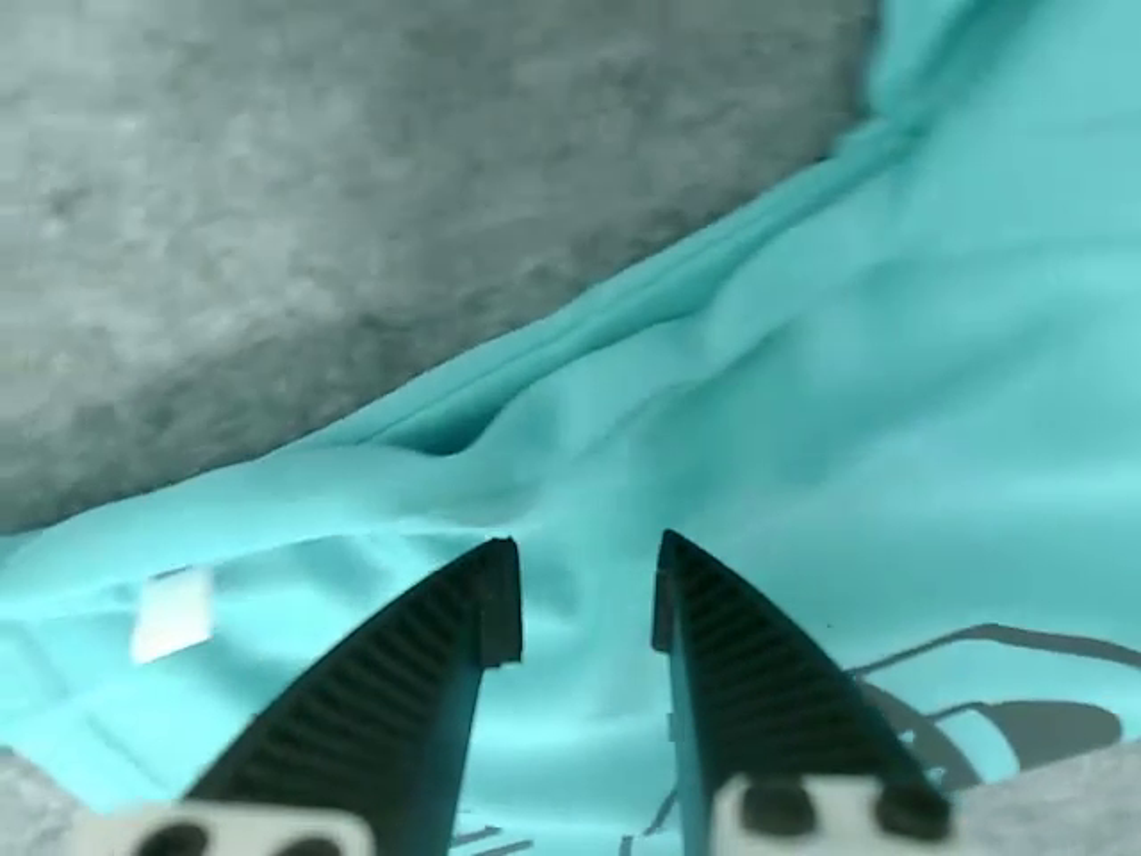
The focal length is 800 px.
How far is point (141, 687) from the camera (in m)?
0.153
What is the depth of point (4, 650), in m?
0.147
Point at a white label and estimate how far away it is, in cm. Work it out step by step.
Pixel: (172, 612)
Edge pixels: (172, 573), (172, 653)
Apparent size = 653 − 573 = 80 px
Actual size ≈ 1.3 cm
Distance = focal length × actual size ÷ apparent size = 800 × 1.3 ÷ 80 = 13.0 cm
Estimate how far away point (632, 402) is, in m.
0.129
